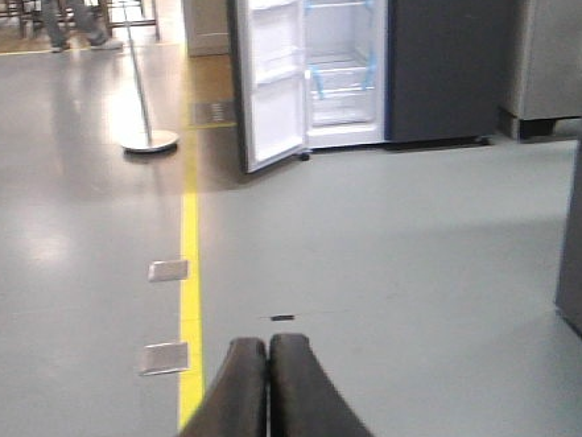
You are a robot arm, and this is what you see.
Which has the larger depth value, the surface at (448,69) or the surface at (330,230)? surface at (448,69)
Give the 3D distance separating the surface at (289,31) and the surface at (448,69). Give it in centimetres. 70
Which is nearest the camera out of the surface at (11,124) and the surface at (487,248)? surface at (487,248)
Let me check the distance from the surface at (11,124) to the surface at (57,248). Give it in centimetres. 167
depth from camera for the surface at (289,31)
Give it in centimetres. 251
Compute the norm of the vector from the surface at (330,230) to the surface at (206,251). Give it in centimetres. 43
